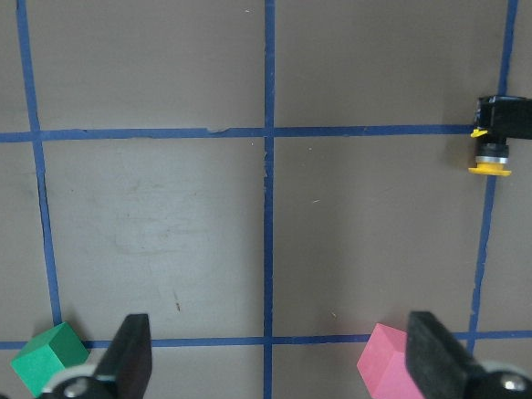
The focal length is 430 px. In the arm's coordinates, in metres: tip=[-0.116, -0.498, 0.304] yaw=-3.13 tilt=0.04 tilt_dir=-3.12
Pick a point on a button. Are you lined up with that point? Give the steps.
Button: at (495, 145)
Going straight down, the gripper lands at: (253, 196)
Error right in the picture: about 0.237 m
Error up in the picture: about 0.051 m
Picture right, in the arm's axes = (cos(yaw), sin(yaw)) = (cos(-3.13), sin(-3.13)) = (-1.000, -0.012)
Picture up, in the arm's axes = (-sin(yaw), cos(yaw)) = (0.012, -1.000)
Move = error right * picture right + error up * picture up = 0.237 * (-1.000, -0.012) + 0.051 * (0.012, -1.000) = (-0.236, -0.054) m
New position = tip + move = (-0.116, -0.498) + (-0.236, -0.054) = (-0.352, -0.552) m
Length of the move = sqrt((-0.236)^2 + (-0.054)^2) = 0.242 m
Lined up (within 0.02 m)? 0.242 >= 0.02, so no
